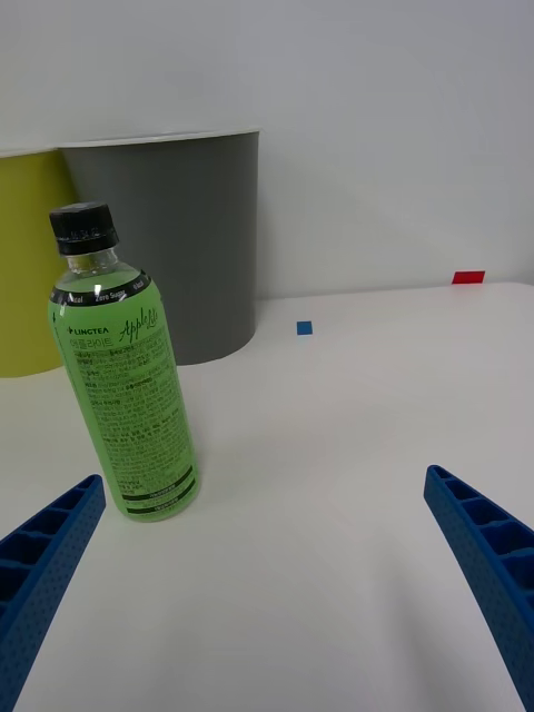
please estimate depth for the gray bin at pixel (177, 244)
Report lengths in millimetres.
414
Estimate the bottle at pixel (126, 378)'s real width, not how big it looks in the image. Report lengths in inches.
2.4
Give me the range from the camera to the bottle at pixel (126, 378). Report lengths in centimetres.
24.3
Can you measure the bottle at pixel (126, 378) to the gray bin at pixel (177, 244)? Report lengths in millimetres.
208
